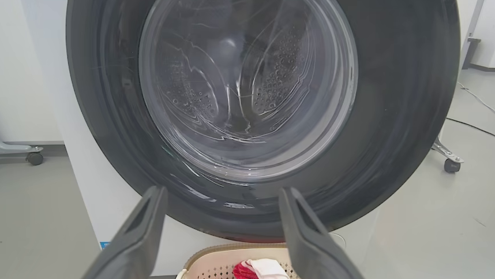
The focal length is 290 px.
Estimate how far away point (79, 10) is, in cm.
34.6
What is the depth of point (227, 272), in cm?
54.5
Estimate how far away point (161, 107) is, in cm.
45.5
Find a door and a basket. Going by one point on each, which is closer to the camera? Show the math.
Door: at (406, 61), depth ≈ 30.1 cm
Basket: at (205, 275), depth ≈ 53.2 cm
Compare the depths: 30.1 < 53.2
Closer to the camera: door
